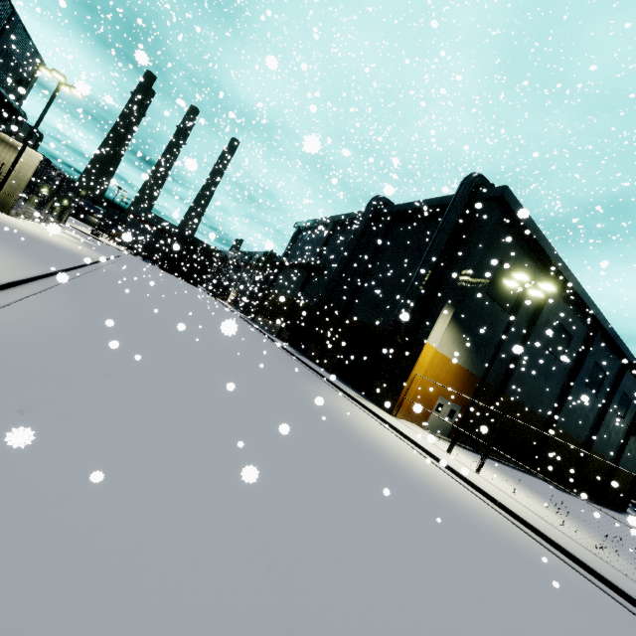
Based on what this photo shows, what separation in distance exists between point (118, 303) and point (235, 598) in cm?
1299

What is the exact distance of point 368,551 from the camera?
4754 mm

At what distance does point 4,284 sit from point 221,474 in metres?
7.32

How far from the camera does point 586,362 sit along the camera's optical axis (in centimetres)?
3005

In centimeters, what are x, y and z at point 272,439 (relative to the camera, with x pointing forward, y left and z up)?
(714, 102, -273)

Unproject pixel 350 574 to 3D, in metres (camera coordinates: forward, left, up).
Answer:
(4.04, -0.41, -3.27)

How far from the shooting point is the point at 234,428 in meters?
6.64

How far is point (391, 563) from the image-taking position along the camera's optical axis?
15.5ft

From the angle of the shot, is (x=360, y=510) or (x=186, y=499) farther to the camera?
(x=360, y=510)

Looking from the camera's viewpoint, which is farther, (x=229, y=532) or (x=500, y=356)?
(x=500, y=356)

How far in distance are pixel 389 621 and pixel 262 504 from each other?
2.02 meters

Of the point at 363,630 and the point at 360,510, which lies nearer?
the point at 363,630

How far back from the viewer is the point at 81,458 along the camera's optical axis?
12.1 ft

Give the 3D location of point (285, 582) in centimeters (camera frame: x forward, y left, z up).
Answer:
(342, 35, -285)

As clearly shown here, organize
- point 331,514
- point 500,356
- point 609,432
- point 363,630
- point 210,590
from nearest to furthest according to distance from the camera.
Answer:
point 210,590 < point 363,630 < point 331,514 < point 500,356 < point 609,432

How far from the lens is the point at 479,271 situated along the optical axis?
21219 millimetres

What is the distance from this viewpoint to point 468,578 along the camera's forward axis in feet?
17.9

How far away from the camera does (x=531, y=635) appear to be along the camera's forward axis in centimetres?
475

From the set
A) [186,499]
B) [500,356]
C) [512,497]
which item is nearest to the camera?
[186,499]

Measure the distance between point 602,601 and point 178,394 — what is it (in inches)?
436

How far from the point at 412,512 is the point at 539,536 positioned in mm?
6174

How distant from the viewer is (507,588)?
5793 millimetres

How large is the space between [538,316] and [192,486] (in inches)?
1103
